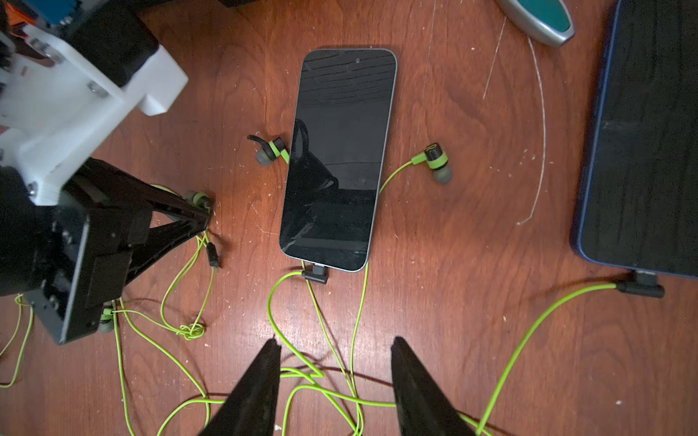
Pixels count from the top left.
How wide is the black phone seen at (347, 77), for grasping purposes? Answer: 6.9 centimeters
